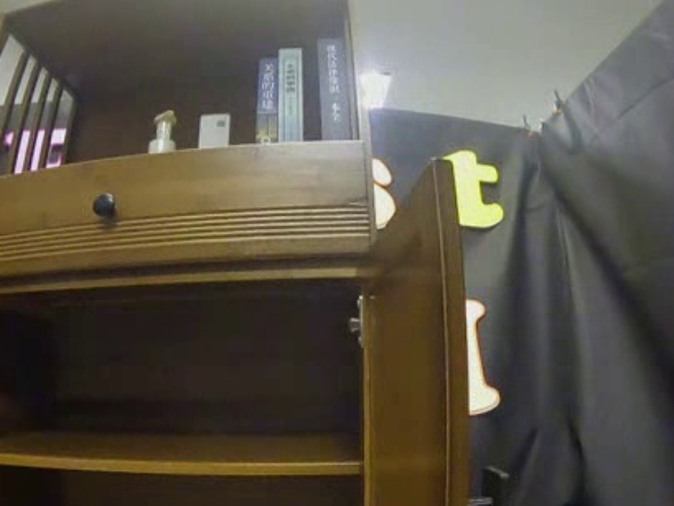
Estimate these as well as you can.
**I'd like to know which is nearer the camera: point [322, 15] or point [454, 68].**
point [322, 15]

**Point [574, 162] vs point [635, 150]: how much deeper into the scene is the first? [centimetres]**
29

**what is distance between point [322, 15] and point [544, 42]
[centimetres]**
123

